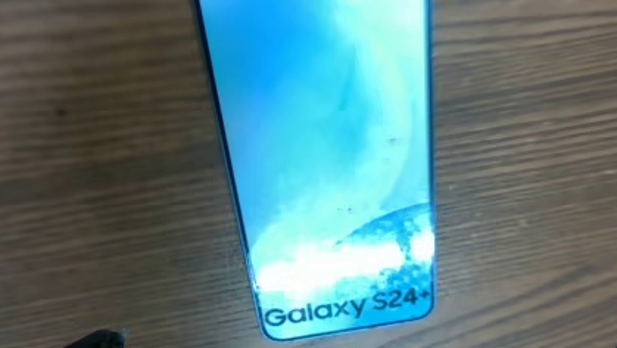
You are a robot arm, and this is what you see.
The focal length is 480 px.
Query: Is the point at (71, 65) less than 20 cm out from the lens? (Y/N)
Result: Y
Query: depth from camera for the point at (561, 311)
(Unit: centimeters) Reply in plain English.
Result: The point at (561, 311) is at a depth of 22 cm.
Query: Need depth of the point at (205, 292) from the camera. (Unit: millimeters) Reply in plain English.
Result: Relative to the camera, the point at (205, 292) sits at a depth of 202 mm.
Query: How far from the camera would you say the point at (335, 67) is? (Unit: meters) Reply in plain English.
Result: From the lens, the point at (335, 67) is about 0.16 m away.
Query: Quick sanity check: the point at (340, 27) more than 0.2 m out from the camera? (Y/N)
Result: N
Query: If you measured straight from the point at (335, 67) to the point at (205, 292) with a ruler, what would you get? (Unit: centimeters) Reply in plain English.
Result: From the point at (335, 67) to the point at (205, 292) it is 11 cm.
